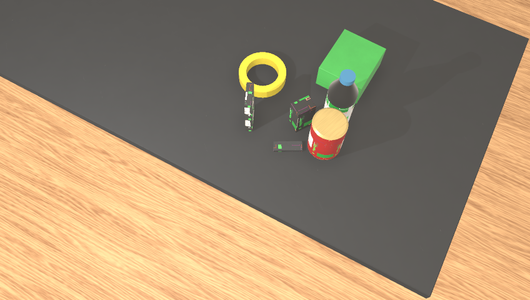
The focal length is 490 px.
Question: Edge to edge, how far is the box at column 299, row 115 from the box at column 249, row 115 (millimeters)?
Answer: 80 mm

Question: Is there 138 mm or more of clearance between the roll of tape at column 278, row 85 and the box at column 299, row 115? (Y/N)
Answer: N

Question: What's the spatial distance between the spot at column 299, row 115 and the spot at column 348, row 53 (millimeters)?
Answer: 204 mm

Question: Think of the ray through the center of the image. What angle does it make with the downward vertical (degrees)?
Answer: 24°

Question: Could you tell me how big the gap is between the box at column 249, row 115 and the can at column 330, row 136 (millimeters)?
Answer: 125 mm

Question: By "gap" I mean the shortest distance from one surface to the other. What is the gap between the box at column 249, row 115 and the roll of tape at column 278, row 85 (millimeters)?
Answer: 35 mm

